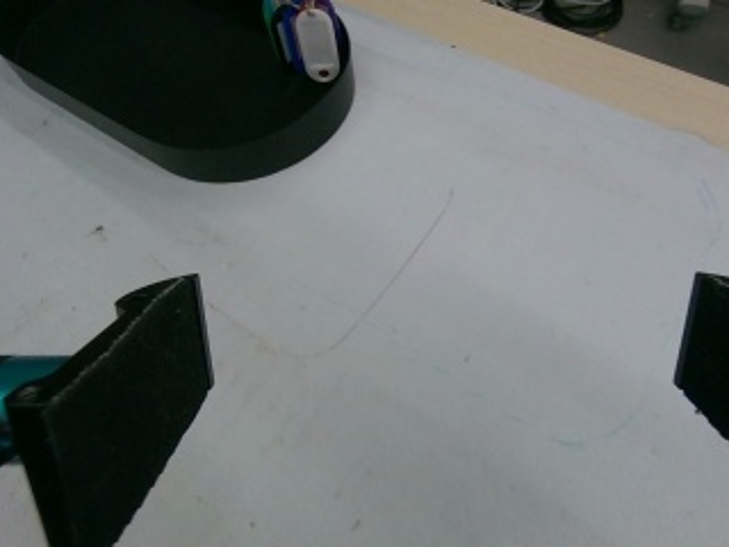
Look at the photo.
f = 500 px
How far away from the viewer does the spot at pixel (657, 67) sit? 33.3 cm.
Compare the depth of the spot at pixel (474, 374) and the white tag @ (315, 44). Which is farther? The white tag @ (315, 44).
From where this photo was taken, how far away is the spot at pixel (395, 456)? 21.9 cm.
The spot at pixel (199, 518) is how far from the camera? 21.7 cm.
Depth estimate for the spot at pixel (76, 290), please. 28.1 cm.
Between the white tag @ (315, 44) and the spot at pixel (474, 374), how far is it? 20.9 cm.
